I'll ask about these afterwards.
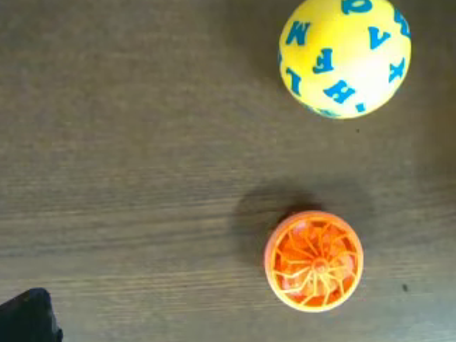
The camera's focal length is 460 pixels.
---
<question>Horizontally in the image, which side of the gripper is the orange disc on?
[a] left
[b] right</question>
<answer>b</answer>
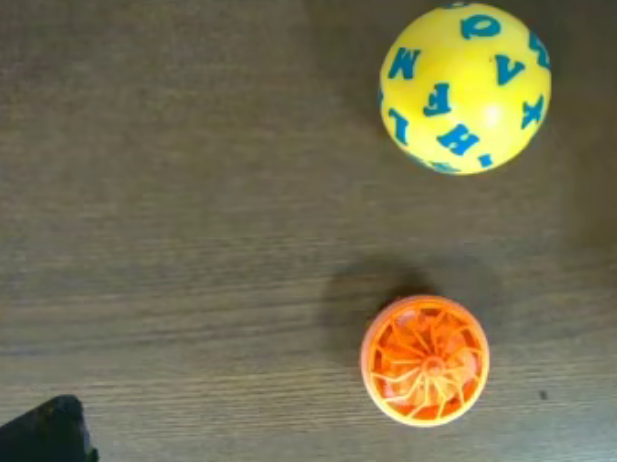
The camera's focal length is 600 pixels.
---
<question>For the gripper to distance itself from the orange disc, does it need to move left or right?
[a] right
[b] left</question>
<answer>b</answer>
